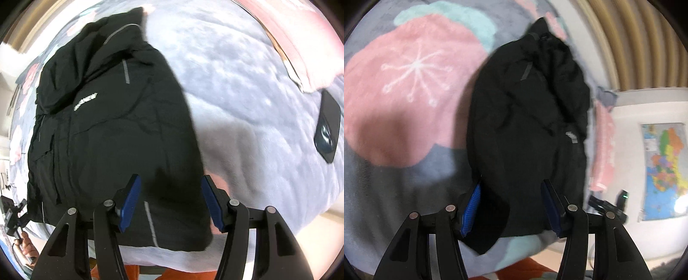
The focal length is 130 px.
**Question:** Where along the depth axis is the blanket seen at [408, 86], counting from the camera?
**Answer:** 9.4 centimetres

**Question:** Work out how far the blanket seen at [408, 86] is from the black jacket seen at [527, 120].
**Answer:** 18.3 centimetres

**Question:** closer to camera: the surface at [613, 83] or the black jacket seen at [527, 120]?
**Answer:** the black jacket seen at [527, 120]

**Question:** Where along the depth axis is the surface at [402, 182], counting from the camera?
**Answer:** 8.6 centimetres

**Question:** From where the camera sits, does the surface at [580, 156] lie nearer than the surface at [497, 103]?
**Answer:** nope

